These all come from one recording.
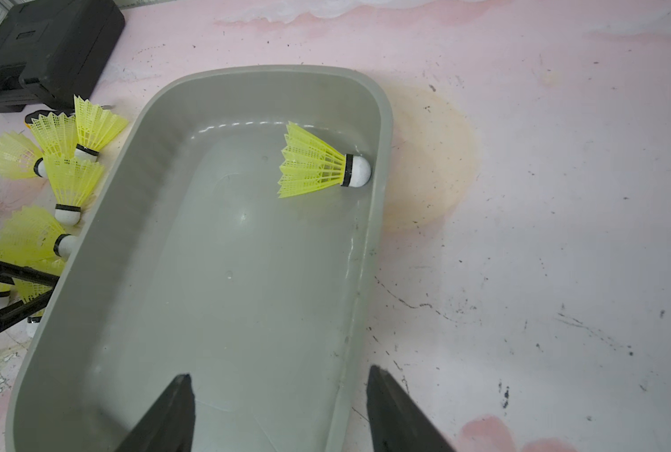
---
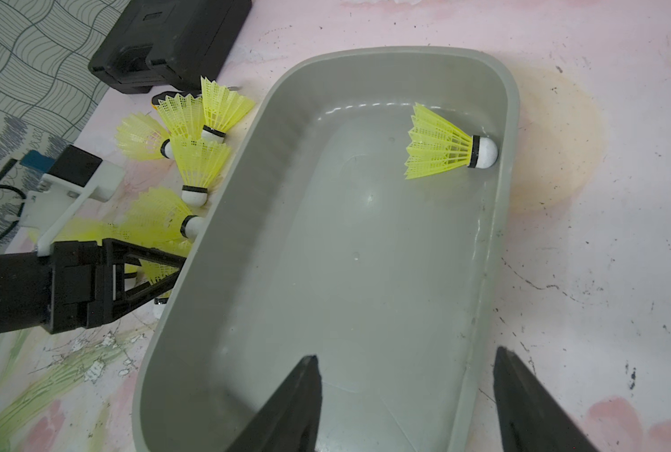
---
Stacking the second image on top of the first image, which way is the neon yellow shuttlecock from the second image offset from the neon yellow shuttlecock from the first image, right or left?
Right
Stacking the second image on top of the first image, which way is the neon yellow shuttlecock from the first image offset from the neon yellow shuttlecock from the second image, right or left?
Left
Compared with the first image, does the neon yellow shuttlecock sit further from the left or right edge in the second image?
Left
